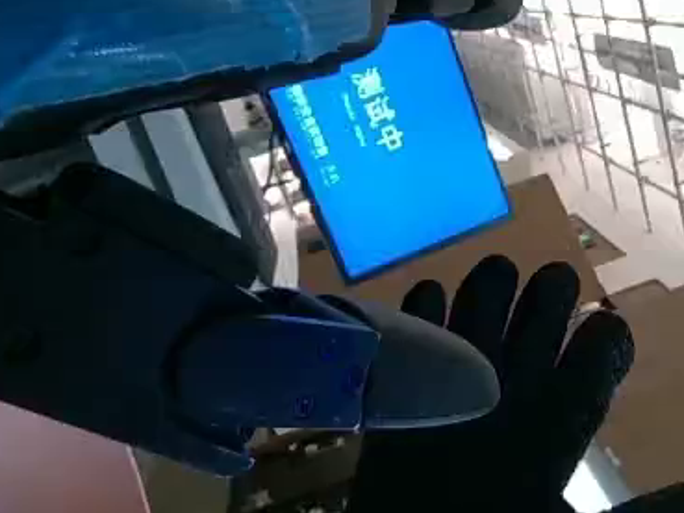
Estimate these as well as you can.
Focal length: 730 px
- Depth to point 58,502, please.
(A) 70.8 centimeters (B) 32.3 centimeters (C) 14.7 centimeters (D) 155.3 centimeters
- (B)
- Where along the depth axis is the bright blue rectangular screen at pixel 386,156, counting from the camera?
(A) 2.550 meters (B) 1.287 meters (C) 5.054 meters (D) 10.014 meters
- (B)
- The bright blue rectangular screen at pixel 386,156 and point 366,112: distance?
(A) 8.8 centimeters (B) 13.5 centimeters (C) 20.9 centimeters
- (A)
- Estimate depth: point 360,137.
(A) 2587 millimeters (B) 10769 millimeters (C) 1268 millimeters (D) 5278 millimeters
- (C)
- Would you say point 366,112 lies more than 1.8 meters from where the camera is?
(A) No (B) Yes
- (A)
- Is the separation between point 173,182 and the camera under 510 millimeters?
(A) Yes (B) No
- (B)
